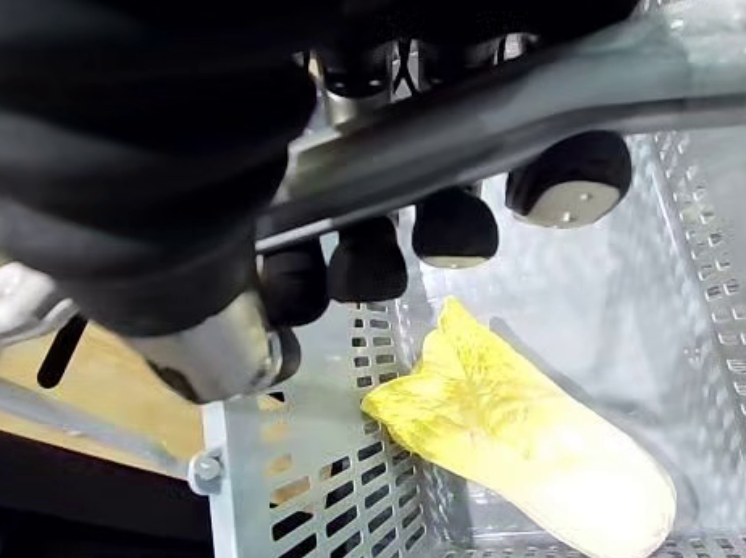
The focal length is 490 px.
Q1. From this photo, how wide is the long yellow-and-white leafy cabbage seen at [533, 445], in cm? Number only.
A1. 7.2

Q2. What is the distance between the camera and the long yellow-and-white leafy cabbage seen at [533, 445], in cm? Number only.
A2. 28.7

